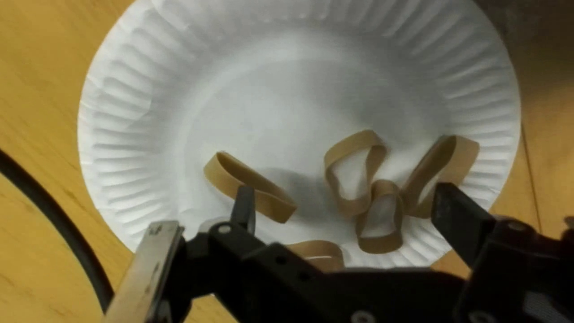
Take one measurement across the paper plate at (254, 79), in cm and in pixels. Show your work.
True size ~ 22.1 cm
Edges: (78, 133), (519, 133)
Size in pixels = 519 - 78 = 441 px
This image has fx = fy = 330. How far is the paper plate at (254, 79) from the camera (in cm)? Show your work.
Distance = focal length * true size / size in pixels = 330 * 22.1 / 441 = 16.5 cm
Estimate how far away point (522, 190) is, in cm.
19.9
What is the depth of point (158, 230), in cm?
11.2
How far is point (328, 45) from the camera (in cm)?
15.1
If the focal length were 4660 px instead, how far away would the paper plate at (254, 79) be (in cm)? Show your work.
Distance = focal length * true size / size in pixels = 4660 * 22.1 / 441 = 233.5 cm
